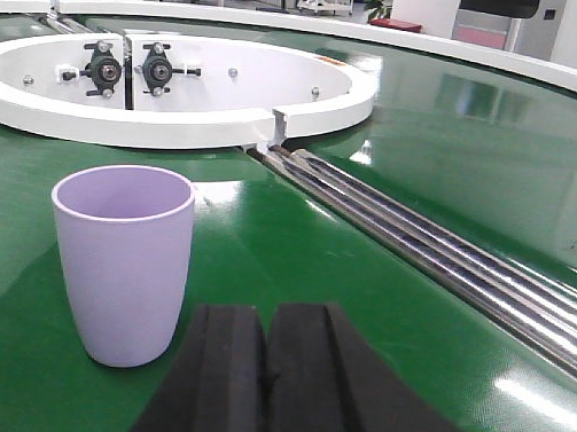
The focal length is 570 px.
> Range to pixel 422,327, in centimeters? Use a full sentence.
Along the camera's viewing axis, pixel 422,327 is 39.8 cm out.
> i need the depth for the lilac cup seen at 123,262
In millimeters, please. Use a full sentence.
The lilac cup seen at 123,262 lies at roughly 292 mm from the camera.
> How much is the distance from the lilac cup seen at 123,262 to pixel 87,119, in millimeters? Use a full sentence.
As the crow flies, the lilac cup seen at 123,262 to pixel 87,119 is 381 mm.
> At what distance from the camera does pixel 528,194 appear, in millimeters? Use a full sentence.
The depth of pixel 528,194 is 648 mm.
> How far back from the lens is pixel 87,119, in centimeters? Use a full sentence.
From where the picture was taken, pixel 87,119 is about 62.2 cm away.
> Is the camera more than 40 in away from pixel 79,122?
no
